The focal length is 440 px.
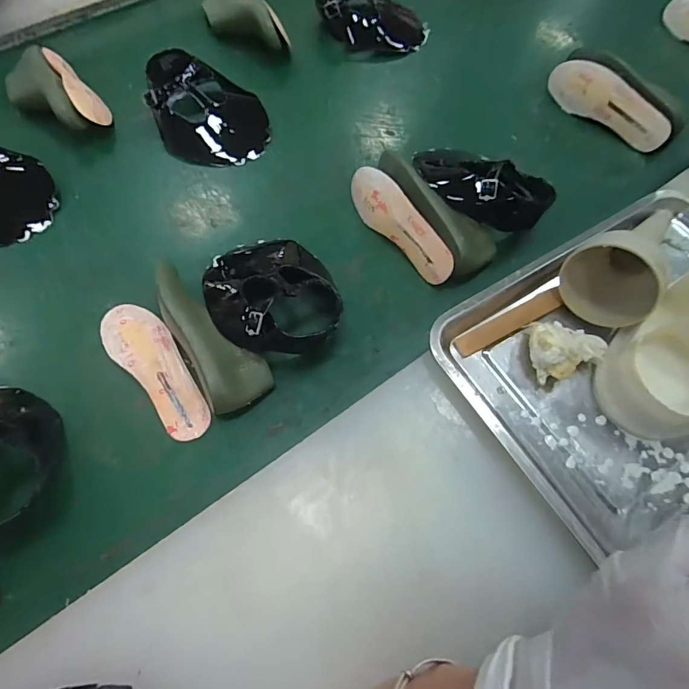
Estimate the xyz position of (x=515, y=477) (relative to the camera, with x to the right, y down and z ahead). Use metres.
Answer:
(0.152, 0.118, 0.388)

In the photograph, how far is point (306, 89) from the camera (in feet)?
2.346

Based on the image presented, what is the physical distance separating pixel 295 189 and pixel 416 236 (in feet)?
0.620

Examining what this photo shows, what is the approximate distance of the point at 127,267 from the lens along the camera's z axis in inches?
21.79

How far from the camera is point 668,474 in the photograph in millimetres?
396

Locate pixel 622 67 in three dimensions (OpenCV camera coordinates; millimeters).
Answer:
(395, -394, 622)

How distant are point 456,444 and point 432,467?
3.2 centimetres

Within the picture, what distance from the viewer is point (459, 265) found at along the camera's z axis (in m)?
0.517

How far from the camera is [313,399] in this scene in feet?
1.594

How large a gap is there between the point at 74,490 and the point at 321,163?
50.6 centimetres

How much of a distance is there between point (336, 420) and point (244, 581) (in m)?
0.160

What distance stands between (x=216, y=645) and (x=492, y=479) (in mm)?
271

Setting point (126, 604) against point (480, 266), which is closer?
point (126, 604)

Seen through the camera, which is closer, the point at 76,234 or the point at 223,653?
the point at 223,653

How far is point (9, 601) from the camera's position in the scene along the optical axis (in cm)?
41.0

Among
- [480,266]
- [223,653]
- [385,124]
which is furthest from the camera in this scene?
[385,124]

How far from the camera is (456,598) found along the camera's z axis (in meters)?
0.362

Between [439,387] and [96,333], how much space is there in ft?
1.307

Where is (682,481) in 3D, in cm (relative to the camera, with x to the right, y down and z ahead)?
(30.3, 12.4, 39.3)

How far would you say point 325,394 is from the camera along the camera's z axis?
0.487 meters

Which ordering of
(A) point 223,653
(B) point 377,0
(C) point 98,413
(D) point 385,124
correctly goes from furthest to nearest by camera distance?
(B) point 377,0
(D) point 385,124
(C) point 98,413
(A) point 223,653

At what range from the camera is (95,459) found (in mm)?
456

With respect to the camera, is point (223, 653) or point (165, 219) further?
point (165, 219)
